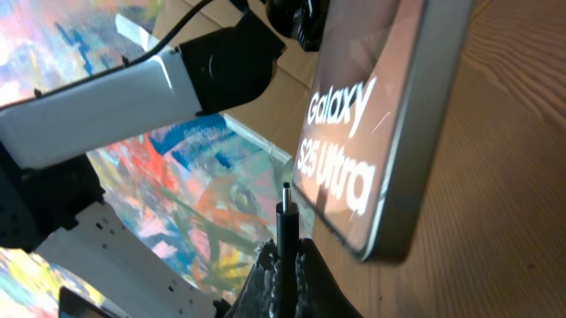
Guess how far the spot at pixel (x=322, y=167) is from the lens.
Estimated at 0.085 m.
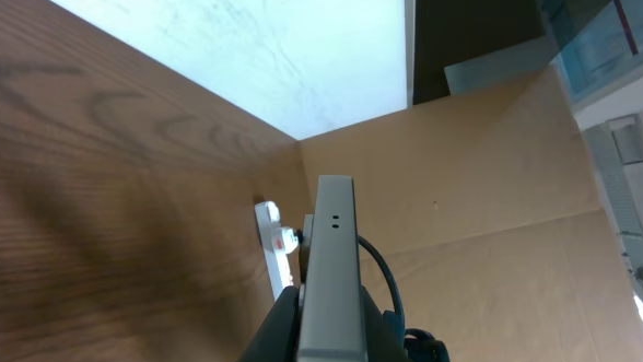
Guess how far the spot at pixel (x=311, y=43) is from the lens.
Estimated at 0.560 m.
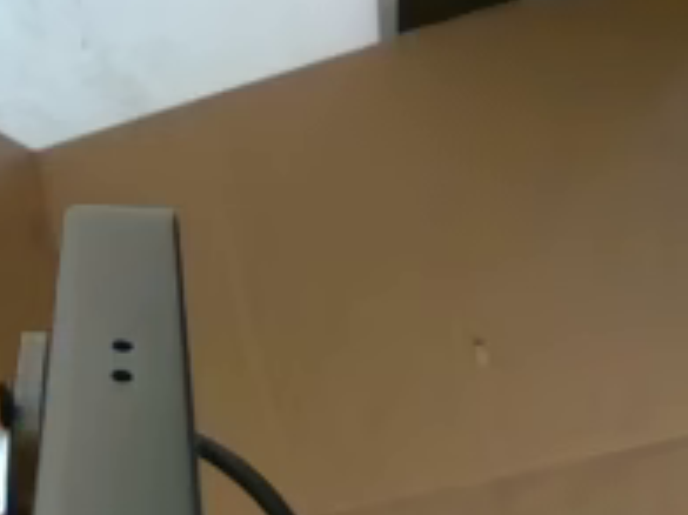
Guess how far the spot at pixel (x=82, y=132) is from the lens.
Estimated at 1.120 m.
